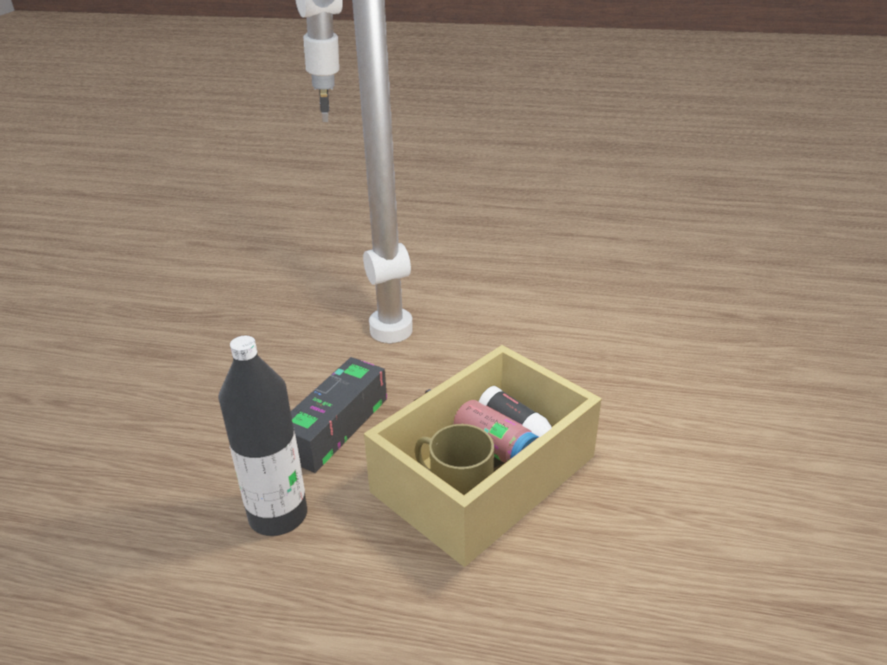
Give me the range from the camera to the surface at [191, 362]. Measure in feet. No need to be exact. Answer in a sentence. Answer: The surface at [191, 362] sits about 5 feet away.
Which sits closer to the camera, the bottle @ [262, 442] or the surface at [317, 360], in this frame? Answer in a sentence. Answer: It looks like the bottle @ [262, 442] is nearer.
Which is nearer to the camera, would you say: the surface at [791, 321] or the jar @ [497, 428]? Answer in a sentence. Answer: The jar @ [497, 428] is closer to the camera.
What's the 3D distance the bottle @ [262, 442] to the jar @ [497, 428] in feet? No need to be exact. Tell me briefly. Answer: Looks like 1 foot.
